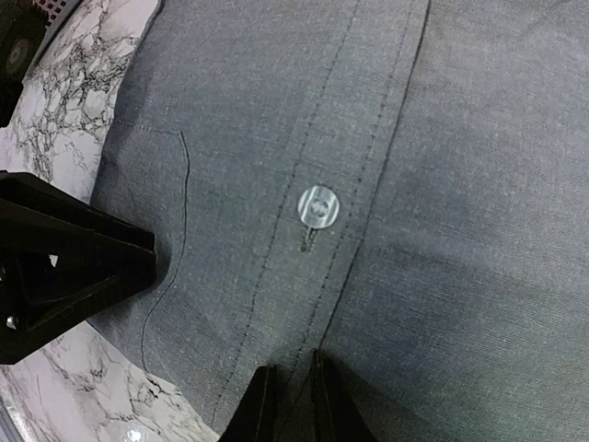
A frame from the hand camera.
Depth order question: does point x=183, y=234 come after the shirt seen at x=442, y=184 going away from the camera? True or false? true
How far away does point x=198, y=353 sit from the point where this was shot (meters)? Somewhere near 0.110 m.
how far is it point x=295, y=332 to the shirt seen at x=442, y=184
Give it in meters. roughly 0.061 m
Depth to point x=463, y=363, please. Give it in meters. Its depth is about 0.071 m.
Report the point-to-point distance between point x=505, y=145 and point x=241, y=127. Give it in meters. Close to 0.087 m.
